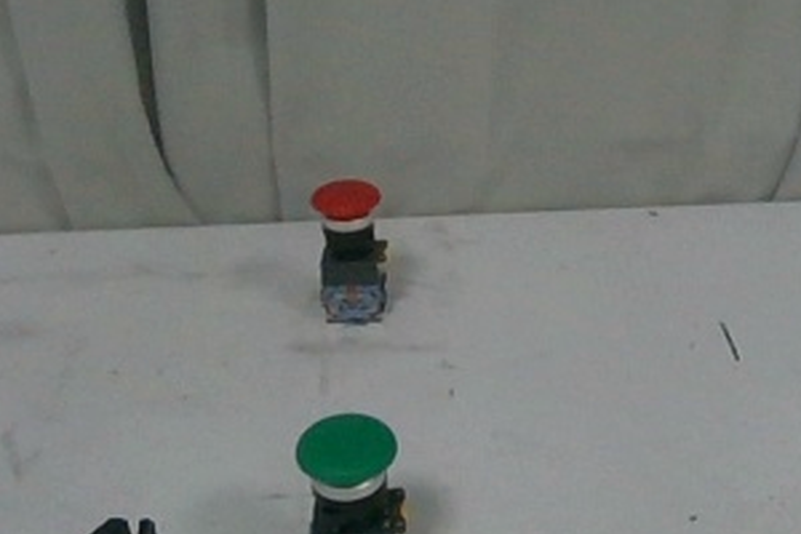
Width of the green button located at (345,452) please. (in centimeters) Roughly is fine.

4 cm

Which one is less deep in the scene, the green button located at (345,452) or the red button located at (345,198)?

the green button

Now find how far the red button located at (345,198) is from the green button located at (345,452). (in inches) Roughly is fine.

9 in

